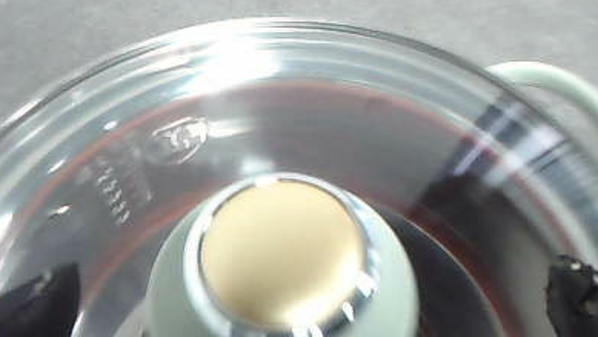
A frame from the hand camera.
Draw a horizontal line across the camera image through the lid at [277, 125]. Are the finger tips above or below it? The finger tips appear below the lid at [277, 125] in the camera image.
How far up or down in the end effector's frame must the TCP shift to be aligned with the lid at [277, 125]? It's 21 mm down in the gripper's frame.
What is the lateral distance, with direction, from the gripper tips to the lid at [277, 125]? It comes to 16 mm to the left.
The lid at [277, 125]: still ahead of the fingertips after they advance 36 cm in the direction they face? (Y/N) N
